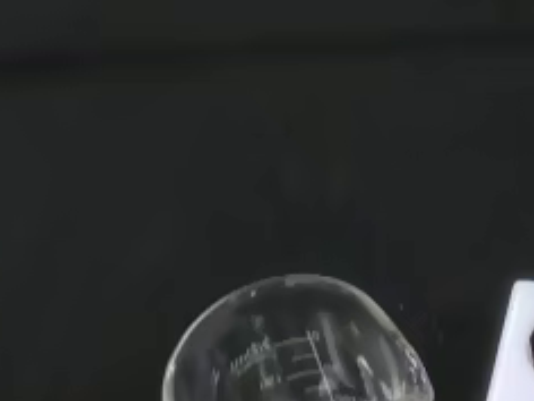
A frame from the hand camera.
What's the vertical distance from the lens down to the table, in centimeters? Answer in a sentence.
The camera is at 41.0 cm.

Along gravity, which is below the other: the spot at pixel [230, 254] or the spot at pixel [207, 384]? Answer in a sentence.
The spot at pixel [230, 254] is lower.

